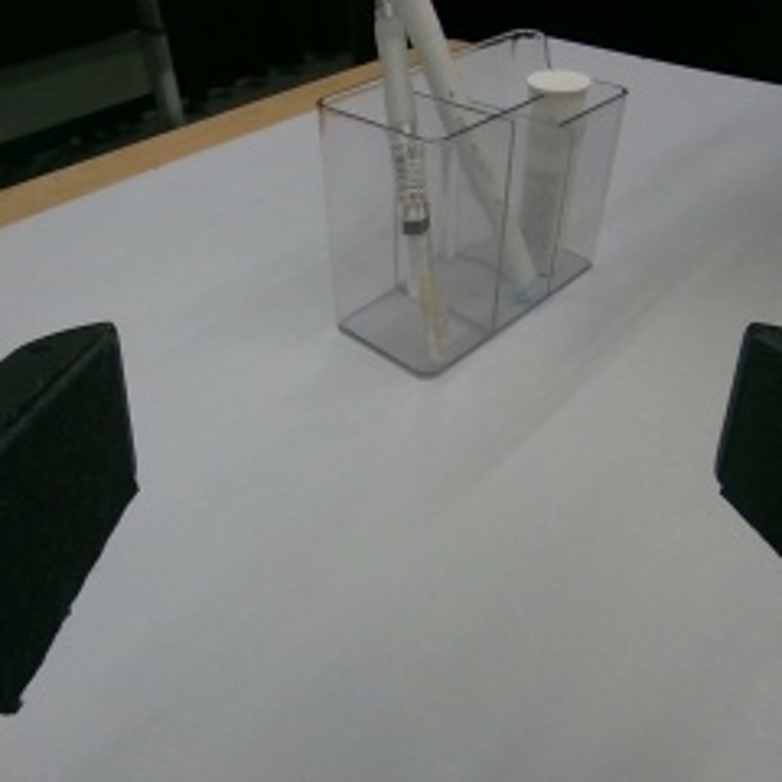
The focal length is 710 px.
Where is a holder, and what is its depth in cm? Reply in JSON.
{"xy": [454, 252], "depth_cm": 26.2}
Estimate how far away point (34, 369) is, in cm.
8.4
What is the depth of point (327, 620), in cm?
21.4
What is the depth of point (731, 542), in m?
0.23
